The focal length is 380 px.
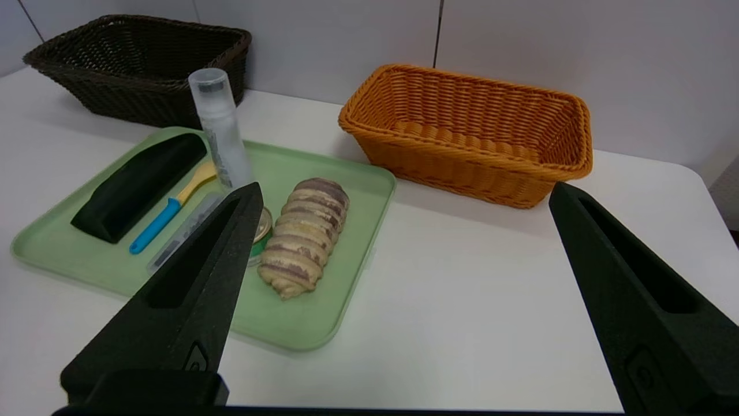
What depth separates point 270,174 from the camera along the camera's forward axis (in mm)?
507

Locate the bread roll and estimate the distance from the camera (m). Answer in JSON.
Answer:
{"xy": [304, 234], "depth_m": 0.375}

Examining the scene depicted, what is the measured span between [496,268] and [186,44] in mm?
611

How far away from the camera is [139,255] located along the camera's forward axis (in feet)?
1.300

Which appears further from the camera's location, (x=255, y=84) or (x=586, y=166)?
(x=255, y=84)

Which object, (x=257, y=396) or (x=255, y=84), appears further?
(x=255, y=84)

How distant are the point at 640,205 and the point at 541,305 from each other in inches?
9.35

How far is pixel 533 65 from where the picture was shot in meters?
0.509

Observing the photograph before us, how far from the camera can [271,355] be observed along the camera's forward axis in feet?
1.083

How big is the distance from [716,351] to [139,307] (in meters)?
0.111

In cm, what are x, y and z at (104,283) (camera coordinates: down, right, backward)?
(7.0, -26.5, -36.8)

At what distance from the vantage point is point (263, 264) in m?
0.364

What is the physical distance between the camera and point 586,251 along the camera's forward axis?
0.104 meters

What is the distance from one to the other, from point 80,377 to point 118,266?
1.269 ft

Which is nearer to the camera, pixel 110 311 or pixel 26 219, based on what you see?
pixel 110 311

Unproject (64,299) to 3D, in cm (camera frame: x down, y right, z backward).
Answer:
(8.3, -29.5, -35.7)

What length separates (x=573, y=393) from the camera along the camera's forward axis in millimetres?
312

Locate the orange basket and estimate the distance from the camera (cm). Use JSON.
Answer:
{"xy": [471, 136], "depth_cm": 57.5}

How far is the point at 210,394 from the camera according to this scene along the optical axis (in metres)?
0.061
